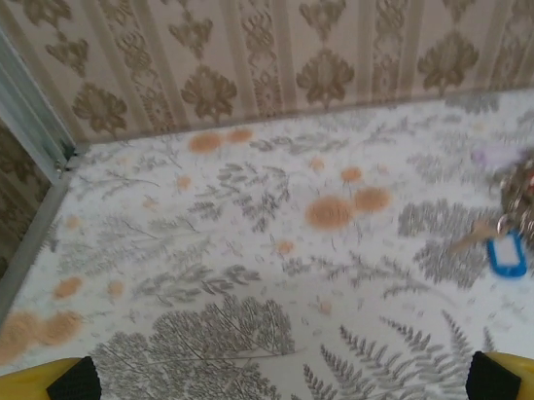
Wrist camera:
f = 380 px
Answer: to be horizontally centred in the photo, the blue-tagged key @ 506,253 moves left.
the on-screen vertical direction for getting the blue-tagged key @ 506,253 to the lilac-tagged key @ 495,158 is up
